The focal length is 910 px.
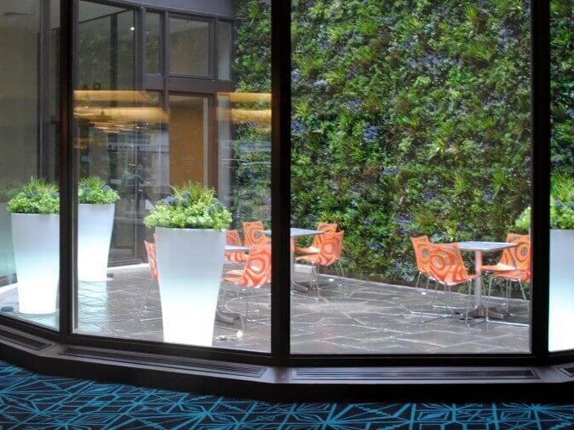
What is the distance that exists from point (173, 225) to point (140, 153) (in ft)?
1.84

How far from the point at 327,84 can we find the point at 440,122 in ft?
2.45

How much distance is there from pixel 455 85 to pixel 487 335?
1.62 meters

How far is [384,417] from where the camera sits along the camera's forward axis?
17.1 feet

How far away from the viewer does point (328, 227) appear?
5.81m

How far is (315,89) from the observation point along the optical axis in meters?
5.78

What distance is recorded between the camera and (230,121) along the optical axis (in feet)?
19.1

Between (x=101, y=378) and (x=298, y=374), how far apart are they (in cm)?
132

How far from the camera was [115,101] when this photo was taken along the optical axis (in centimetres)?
628

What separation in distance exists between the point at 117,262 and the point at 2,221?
64.6 inches

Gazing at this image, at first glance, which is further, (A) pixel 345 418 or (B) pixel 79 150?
(B) pixel 79 150

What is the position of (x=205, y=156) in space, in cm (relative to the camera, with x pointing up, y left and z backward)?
(37, 53, -584)

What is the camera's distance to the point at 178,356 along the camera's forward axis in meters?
5.97

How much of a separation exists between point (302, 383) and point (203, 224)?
124cm

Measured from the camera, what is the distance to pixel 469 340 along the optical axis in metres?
5.98

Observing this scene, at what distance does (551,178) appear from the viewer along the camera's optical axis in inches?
239

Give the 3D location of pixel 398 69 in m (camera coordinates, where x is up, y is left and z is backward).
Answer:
(0.91, -0.70, -5.79)

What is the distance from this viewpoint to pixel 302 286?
5814 mm

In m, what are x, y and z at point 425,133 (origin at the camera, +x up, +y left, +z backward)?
(0.51, -0.87, -5.83)

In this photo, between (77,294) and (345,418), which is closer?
(345,418)
